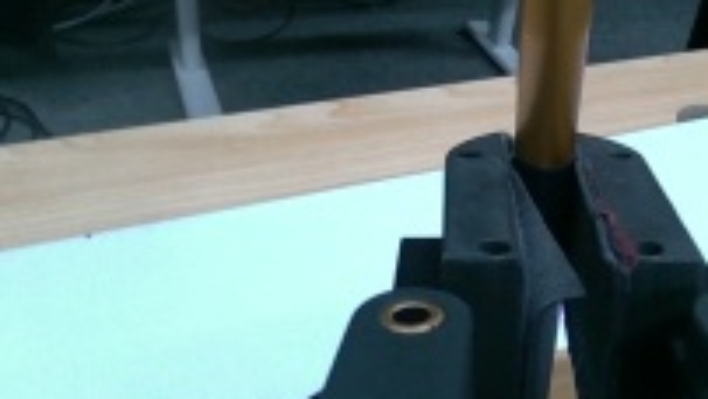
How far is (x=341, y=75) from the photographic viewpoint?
70.80 inches

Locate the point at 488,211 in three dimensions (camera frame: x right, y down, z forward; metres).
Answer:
(0.016, 0.001, 0.089)

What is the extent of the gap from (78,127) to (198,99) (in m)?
0.233

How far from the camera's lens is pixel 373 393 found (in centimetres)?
6.3

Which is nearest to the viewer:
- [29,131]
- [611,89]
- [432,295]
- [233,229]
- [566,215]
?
[432,295]

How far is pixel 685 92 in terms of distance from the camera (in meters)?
0.454

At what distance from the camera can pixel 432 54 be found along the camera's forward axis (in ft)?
6.288

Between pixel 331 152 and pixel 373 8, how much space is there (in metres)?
1.771

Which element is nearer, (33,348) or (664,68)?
(33,348)

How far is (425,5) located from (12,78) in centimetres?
106.0

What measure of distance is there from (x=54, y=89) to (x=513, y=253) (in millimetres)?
1752

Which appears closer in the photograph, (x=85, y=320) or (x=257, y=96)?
(x=85, y=320)

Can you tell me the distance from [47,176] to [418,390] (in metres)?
0.336

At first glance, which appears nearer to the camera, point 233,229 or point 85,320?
point 85,320

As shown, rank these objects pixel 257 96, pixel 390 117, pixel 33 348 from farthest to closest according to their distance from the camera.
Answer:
pixel 257 96
pixel 390 117
pixel 33 348

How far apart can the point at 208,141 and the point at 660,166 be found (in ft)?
0.742

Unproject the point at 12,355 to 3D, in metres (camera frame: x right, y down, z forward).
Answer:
(-0.109, 0.050, 0.266)

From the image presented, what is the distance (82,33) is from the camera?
6.169 ft

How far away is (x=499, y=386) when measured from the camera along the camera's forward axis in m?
0.081

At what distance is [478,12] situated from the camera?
84.02 inches

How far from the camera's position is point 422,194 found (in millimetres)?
338

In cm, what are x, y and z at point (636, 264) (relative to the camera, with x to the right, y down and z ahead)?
(2.9, 0.7, 7.4)

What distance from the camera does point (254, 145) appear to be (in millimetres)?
392
